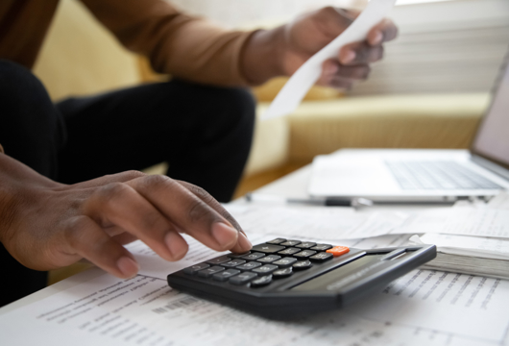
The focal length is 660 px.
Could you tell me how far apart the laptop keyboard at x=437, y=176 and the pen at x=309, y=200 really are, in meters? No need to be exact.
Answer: 0.16 m
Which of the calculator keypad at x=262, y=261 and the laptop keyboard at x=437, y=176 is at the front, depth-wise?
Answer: the calculator keypad
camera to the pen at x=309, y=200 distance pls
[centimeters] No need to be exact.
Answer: 69 cm
